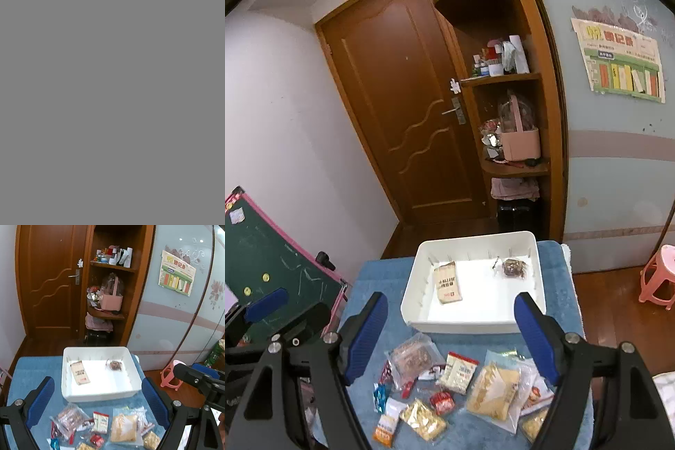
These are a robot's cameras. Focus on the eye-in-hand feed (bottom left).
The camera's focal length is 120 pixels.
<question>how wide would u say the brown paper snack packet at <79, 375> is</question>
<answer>2.5 in</answer>
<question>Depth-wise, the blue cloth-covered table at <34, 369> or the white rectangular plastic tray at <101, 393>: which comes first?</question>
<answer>the white rectangular plastic tray</answer>
